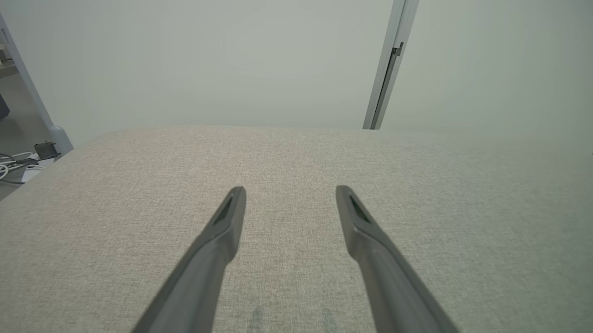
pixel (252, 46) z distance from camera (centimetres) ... 52.2
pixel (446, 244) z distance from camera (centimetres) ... 20.8
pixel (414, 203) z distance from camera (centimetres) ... 25.1
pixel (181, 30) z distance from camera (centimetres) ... 48.8
